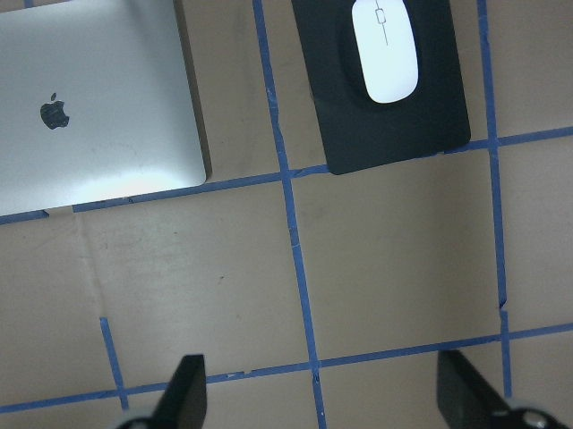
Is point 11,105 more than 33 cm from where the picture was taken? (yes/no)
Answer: yes
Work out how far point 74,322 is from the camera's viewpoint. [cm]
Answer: 51.0 cm
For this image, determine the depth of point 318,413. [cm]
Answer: 53.3 cm
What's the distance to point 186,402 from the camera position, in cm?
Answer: 12.1 cm
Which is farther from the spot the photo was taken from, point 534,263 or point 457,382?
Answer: point 534,263
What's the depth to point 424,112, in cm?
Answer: 46.3 cm
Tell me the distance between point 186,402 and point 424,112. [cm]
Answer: 42.3 cm
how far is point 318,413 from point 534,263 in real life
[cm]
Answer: 32.5 cm
